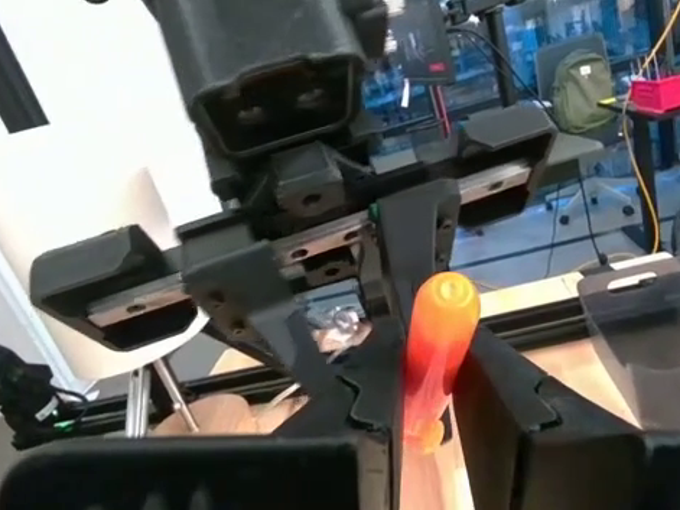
### Which is the far one, the surface at <511, 239> or the surface at <67, 130>?
The surface at <511, 239> is the farther one.

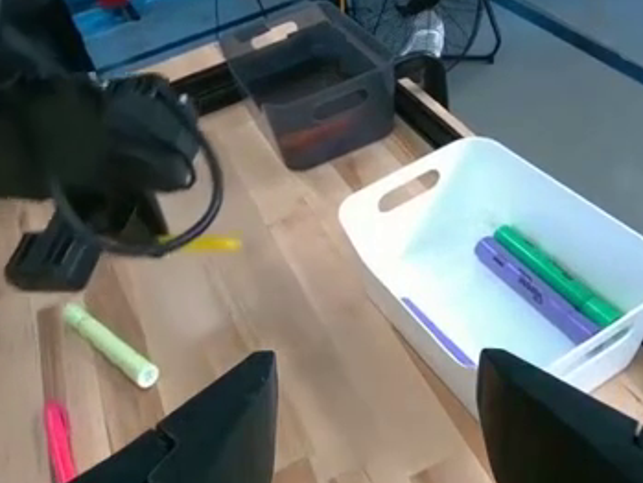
### Which is the far one, the surface at <549, 290> or the surface at <542, 30>?
The surface at <542, 30> is the farther one.

